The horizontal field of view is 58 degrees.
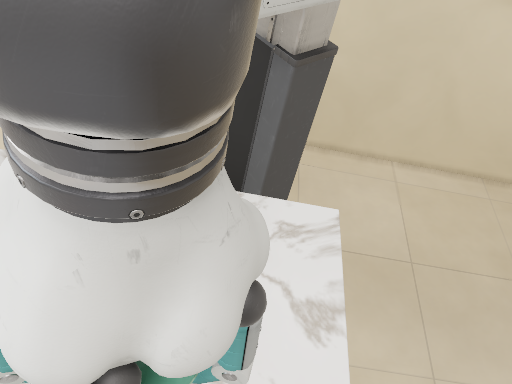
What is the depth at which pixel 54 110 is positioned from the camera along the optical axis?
0.08 meters

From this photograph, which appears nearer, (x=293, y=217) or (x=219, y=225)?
(x=219, y=225)

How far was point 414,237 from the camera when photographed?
186.9 cm

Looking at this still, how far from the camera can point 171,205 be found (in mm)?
117

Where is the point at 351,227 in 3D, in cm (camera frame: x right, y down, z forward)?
(38.3, 14.2, 184.7)

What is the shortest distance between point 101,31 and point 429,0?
182.7 centimetres

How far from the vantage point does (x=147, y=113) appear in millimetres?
81

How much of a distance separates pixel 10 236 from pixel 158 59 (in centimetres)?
8.3

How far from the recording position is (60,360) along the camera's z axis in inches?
5.00

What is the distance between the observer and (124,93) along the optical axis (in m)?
0.08

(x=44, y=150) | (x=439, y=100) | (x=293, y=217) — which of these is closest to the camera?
(x=44, y=150)

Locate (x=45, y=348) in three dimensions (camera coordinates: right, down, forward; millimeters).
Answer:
(-57, 43, 125)

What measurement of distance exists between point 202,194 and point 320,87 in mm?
876

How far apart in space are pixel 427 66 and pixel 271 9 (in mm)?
1406

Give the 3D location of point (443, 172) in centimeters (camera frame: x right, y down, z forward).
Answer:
(89.4, -9.3, 219.8)

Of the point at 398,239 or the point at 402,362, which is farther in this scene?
the point at 398,239

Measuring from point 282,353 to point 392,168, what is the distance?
1697mm

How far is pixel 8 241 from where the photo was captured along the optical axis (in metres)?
0.13

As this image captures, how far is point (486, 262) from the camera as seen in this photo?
6.047ft

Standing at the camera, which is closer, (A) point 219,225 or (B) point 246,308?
(A) point 219,225

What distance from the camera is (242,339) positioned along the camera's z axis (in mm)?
180

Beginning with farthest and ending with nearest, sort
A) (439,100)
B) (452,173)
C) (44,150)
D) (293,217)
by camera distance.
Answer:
(452,173) → (439,100) → (293,217) → (44,150)
